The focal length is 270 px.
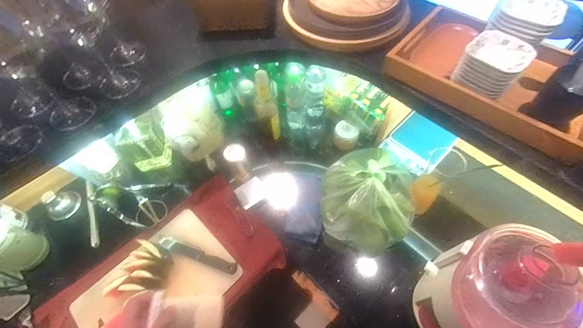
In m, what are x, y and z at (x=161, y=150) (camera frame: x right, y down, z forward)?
(-0.395, -0.042, 0.823)

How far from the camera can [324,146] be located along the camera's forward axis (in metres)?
1.039

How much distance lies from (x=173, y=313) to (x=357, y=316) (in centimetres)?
98.3

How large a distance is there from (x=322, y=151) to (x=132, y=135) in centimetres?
63.5

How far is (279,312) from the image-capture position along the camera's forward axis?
1.261 meters

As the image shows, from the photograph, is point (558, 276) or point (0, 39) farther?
point (0, 39)

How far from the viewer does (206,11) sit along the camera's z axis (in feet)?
1.975

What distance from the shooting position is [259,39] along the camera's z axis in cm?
64.7

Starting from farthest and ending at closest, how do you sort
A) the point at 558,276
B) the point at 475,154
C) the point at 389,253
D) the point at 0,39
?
1. the point at 389,253
2. the point at 475,154
3. the point at 0,39
4. the point at 558,276

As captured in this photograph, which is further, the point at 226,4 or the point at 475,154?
the point at 475,154

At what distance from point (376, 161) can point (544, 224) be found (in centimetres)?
46.0

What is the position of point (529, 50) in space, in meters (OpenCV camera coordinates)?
(0.383, -0.183, 0.437)

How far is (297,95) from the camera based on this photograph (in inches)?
30.20

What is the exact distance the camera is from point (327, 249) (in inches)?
27.78

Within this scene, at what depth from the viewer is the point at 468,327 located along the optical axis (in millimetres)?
422

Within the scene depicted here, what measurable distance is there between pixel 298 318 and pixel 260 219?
0.760m

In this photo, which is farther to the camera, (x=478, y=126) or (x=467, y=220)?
(x=467, y=220)

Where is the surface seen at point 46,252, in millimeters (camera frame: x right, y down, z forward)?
(-619, 222, 686)

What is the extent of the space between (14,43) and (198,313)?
537 mm

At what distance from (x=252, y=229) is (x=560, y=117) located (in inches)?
26.01

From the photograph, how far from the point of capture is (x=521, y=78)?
0.505m

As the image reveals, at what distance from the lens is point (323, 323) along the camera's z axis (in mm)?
1216

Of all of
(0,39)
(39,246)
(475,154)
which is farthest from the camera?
(475,154)
